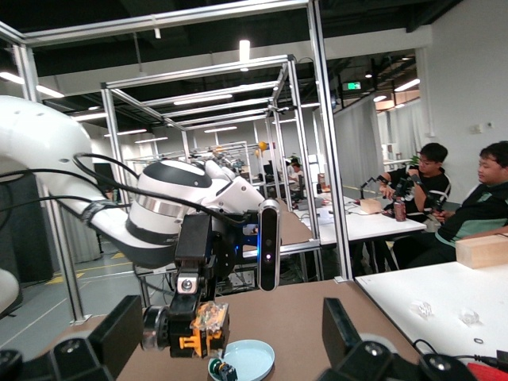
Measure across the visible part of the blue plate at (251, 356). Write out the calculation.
True size ~ 14.7 cm
Opposite edges: (222, 360), (274, 360)
Size in pixels = 274 - 222 = 52 px
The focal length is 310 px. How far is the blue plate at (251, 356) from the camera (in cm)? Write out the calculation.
Depth = focal length * true size / size in pixels = 310 * 14.7 / 52 = 87.6 cm
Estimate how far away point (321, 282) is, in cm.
131.5
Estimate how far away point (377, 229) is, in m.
2.059
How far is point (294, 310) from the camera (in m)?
1.106
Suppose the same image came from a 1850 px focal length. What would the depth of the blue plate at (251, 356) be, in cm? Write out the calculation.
Depth = focal length * true size / size in pixels = 1850 * 14.7 / 52 = 523.0 cm
